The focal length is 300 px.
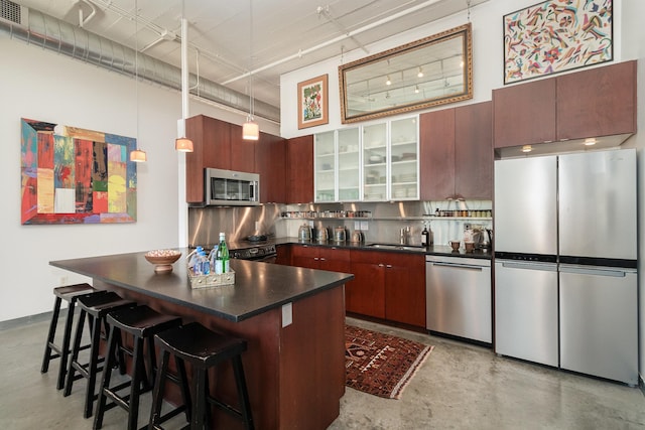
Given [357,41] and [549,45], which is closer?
[549,45]

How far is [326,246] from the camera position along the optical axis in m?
4.16

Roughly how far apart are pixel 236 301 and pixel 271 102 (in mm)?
5744

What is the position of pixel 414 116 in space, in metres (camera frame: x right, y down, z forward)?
(1.15, -1.24, 3.80)

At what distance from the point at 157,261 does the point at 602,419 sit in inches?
129

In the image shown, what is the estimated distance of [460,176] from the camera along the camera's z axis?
3.46m

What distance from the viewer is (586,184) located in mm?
2533

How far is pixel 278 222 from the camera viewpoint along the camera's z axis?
5.45m

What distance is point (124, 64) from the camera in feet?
12.3

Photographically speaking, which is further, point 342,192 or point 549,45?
point 342,192

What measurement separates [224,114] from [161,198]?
2187 mm

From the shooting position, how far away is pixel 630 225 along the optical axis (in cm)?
240

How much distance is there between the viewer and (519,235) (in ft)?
9.23

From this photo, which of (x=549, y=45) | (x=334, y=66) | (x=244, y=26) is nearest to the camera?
(x=549, y=45)

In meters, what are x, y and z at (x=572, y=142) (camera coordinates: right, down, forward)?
(2.31, -0.67, 2.80)

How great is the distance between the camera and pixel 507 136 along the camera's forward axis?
2.93 metres

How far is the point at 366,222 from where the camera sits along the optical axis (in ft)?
14.8

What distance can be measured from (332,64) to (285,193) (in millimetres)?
2156

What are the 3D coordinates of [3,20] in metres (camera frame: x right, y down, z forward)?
(-3.07, -1.87, 2.92)

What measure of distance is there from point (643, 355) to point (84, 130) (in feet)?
20.9

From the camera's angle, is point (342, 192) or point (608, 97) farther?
point (342, 192)

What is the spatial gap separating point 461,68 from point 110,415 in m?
4.66

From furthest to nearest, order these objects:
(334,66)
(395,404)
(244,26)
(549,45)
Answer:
(334,66) > (244,26) > (549,45) > (395,404)
